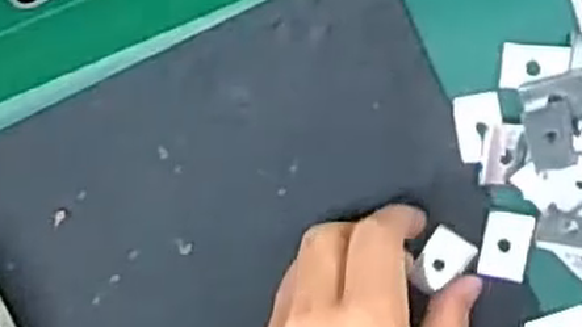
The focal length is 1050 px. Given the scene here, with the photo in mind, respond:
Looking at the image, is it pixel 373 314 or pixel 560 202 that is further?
pixel 560 202

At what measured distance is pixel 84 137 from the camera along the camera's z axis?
485mm

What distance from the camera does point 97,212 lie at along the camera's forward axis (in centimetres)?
48.2

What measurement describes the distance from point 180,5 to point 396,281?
196mm

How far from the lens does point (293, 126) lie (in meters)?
0.46

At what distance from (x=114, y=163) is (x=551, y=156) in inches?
7.64

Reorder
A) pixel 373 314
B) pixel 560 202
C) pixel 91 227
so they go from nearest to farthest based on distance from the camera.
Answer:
pixel 373 314
pixel 560 202
pixel 91 227

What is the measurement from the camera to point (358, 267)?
0.40 meters

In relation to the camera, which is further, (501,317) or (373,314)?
(501,317)

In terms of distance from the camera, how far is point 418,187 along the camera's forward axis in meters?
0.45

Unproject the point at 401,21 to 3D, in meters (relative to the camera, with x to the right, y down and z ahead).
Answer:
(0.048, -0.061, 0.454)

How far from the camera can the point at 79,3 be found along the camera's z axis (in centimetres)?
50.6

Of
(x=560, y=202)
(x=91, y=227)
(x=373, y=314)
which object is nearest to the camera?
(x=373, y=314)

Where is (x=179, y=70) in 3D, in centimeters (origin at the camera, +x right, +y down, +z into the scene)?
(-5.0, -4.2, 47.5)

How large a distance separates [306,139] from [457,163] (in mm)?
67

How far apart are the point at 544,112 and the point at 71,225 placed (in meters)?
0.22

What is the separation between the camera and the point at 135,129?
479mm

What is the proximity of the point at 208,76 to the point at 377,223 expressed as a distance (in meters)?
0.11

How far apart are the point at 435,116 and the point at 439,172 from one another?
0.080 ft

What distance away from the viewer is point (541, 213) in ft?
1.45

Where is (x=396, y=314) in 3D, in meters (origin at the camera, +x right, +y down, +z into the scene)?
(0.039, 0.057, 0.392)

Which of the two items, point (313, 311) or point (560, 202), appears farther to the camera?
point (560, 202)

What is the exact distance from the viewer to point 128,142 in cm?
48.0
